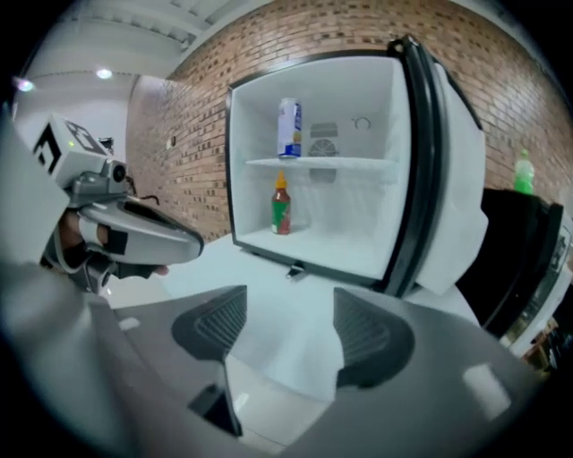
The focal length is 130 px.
please estimate depth for point [409, 171]
A. 10.4 cm
B. 16.2 cm
Answer: B
Please report the distance between the lens and point [363, 186].
A. 37.6 cm
B. 18.6 cm
Answer: A
Estimate the distance from the camera to point [295, 292].
A. 15.5 cm
B. 27.2 cm
C. 48.0 cm
Answer: B
Is point [187, 252] nearer to the point the photo was taken from than point [266, 266]?
A. No
B. Yes
Answer: B
Point [342, 168] is further than point [381, 213] by how much?
A. 10.7 cm
B. 17.2 cm
C. 6.7 cm
D. 27.6 cm
Answer: A
What's the length of the vector from point [342, 168] to point [409, 171]?
A. 39.6 cm
B. 24.7 cm
Answer: B
Can you measure point [187, 252] to point [363, 186]?
A. 29.6 cm
B. 44.2 cm
Answer: B
